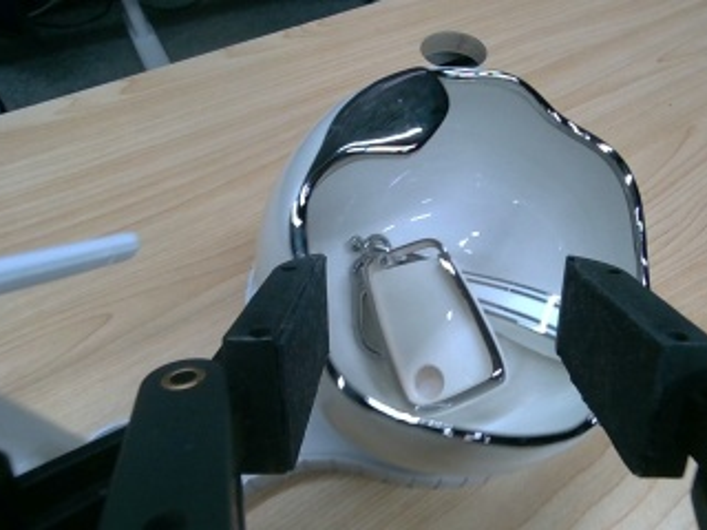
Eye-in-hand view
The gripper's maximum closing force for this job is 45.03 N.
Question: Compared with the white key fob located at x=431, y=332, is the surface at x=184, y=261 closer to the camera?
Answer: nope

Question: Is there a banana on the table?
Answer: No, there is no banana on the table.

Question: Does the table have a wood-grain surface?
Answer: Yes, the table has a wood-grain surface.

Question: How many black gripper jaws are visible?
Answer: Two black gripper jaws are visible.

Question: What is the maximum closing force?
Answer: The maximum closing force is 45.03 N.

